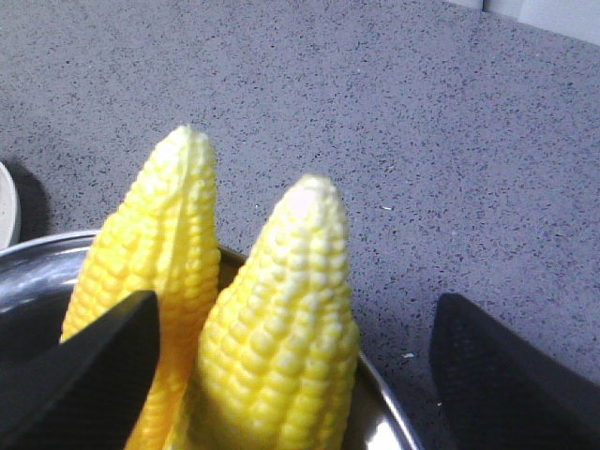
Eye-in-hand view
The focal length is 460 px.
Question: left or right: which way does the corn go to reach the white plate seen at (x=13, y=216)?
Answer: Left

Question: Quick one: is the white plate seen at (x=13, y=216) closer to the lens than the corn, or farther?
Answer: Farther

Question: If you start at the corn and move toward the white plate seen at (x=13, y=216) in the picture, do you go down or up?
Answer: Up

